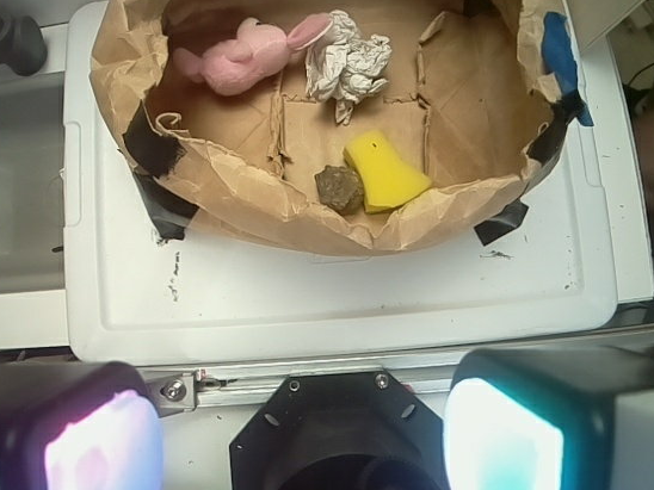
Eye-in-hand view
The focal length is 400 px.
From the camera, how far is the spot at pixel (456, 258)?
29.4 cm
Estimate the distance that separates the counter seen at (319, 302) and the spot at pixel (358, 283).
3.2 cm
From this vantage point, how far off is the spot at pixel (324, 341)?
28.1 cm
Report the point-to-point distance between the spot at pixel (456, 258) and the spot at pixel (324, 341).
11.3 cm
